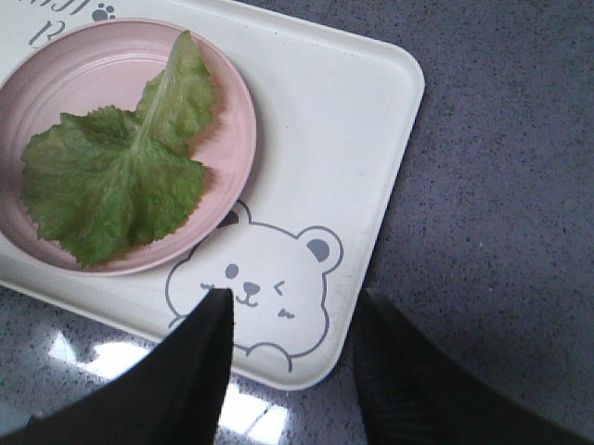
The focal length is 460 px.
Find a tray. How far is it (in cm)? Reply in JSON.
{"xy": [337, 95], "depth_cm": 35.4}
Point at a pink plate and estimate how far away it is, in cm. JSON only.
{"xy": [99, 64], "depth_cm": 36.8}
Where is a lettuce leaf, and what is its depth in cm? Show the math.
Pixel: (112, 184)
Endpoints: (38, 226), (210, 110)
Span in the image = sqrt((210 - 38)^2 + (226 - 110)^2) = 207 px
True span ≈ 14.0 cm
Depth = focal length * true span / span in the image = 460 * 14.0 / 207 = 31.1 cm
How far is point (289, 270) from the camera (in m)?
0.315
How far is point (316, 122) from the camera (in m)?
0.348
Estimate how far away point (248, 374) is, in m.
0.289
